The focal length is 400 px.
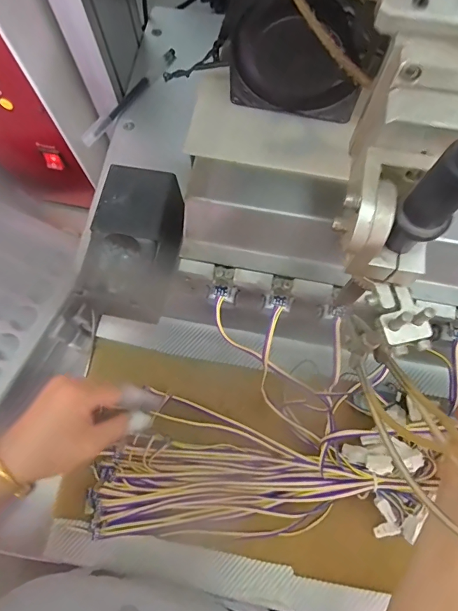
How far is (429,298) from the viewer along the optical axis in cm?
28.8

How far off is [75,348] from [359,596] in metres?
0.41

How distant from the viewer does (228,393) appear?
1.457 ft

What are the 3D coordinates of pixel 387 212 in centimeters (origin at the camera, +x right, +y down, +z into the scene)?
(6.1, -3.6, 15.2)

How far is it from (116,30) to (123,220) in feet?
0.72

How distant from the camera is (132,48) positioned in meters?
0.42

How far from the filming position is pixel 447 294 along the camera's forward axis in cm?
28.9

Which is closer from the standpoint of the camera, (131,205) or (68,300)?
(131,205)

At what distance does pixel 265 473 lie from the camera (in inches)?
16.17

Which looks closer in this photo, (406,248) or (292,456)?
(406,248)

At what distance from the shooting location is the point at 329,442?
370 mm

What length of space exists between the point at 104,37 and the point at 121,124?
0.08m

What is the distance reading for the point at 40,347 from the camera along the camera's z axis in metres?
0.43

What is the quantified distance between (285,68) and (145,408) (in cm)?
28.1

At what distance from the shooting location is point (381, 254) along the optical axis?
0.581 feet

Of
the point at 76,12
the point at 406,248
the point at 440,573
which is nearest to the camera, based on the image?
the point at 406,248

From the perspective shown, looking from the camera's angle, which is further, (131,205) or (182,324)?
(182,324)

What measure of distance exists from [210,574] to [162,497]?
0.09m

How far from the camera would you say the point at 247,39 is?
0.826 feet

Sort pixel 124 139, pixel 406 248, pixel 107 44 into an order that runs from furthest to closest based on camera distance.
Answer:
pixel 124 139 → pixel 107 44 → pixel 406 248

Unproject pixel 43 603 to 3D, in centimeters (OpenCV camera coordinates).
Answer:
(-11.1, 17.9, 23.8)

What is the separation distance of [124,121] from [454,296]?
1.161ft

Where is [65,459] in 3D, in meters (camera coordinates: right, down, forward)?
(-0.124, 0.117, 0.301)
